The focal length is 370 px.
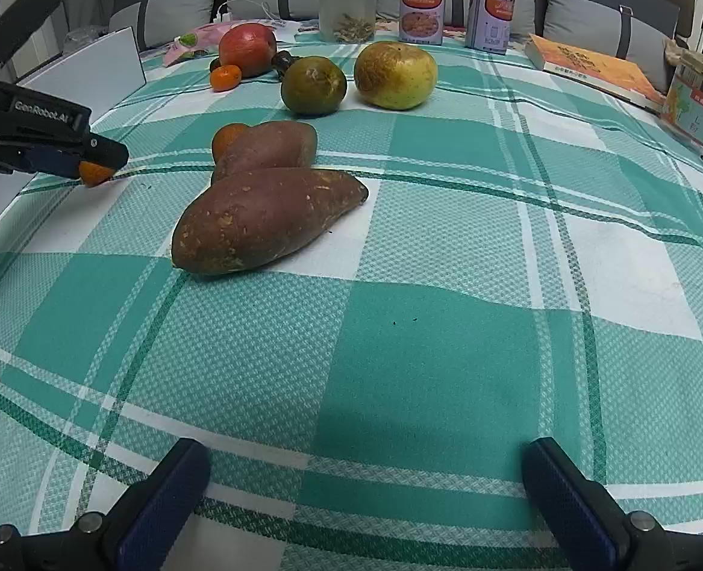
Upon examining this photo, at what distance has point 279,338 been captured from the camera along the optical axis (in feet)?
0.43

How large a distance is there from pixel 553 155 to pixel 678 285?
127 millimetres

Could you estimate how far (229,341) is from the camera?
132mm

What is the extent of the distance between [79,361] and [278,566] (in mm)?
118

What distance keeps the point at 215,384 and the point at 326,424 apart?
0.04 meters

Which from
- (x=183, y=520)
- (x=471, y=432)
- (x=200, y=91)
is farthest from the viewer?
(x=200, y=91)

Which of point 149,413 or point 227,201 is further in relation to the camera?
point 227,201

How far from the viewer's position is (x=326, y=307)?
0.463 ft

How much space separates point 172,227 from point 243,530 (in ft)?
0.50

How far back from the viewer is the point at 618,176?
21.5 centimetres

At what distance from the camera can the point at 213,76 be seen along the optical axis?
0.32 m

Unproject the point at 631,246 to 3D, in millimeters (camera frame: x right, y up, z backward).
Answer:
(156, 28, -165)

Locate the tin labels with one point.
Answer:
[422, 8]

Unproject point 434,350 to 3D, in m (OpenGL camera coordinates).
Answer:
(0.029, -0.023, -0.127)

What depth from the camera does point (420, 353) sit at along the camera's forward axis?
0.13 metres

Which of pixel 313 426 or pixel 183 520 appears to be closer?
pixel 183 520

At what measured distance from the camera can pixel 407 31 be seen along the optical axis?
17.20 inches

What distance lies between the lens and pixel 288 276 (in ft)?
0.50
